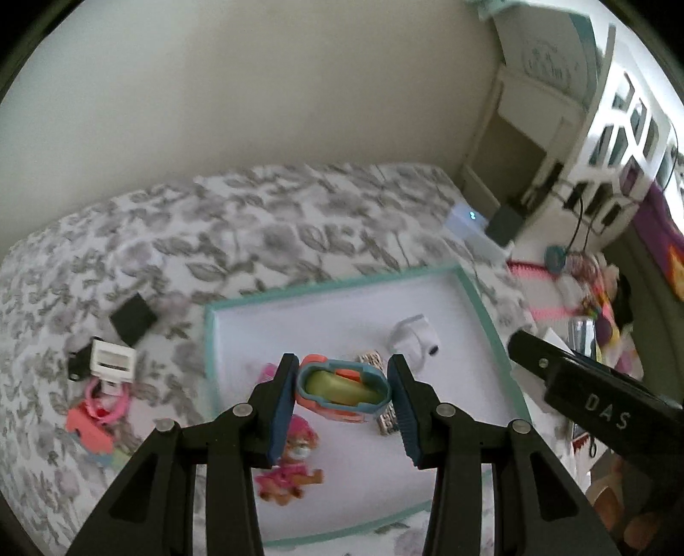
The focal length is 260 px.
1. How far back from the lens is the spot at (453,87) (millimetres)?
368 mm
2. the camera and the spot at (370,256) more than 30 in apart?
no
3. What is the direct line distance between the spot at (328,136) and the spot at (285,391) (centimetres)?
48.3 cm
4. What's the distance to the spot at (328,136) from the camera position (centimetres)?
43.7 cm
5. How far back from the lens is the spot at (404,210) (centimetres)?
38.6 cm
